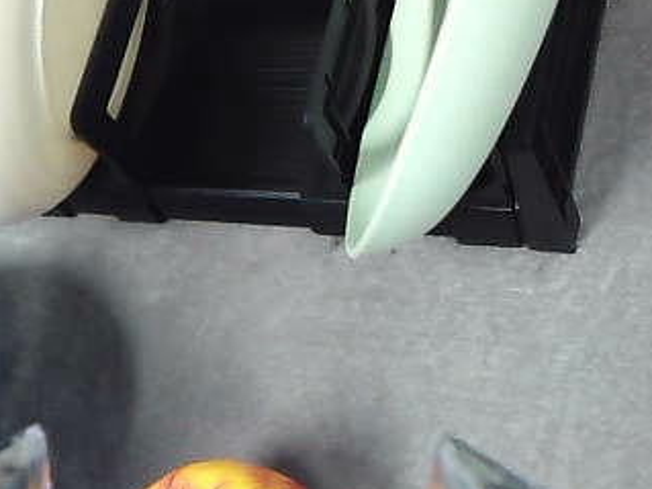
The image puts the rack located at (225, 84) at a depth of 0.42 metres.
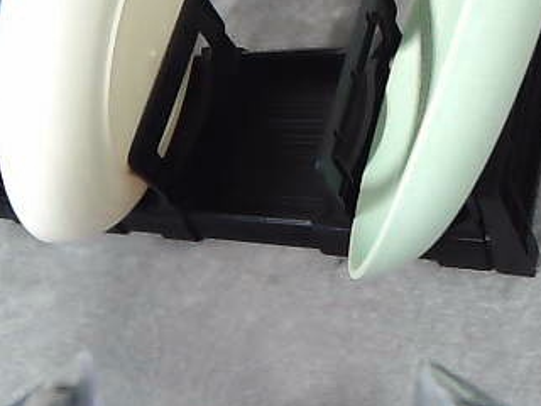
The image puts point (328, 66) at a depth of 0.42 metres.
